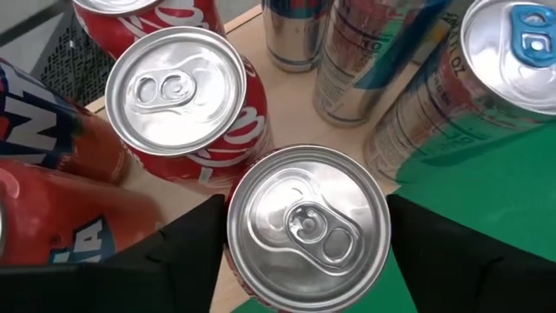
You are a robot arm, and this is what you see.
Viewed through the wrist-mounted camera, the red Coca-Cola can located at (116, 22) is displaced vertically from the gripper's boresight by 70 millimeters up.
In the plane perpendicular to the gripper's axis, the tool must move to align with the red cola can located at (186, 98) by 45 millimeters to the left and 41 millimeters up.
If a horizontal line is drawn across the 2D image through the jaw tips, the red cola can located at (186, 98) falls above it.
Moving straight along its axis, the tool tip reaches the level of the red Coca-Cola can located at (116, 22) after 35 millimeters.
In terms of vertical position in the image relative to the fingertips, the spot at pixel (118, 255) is further down.
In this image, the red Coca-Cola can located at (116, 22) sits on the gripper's left.
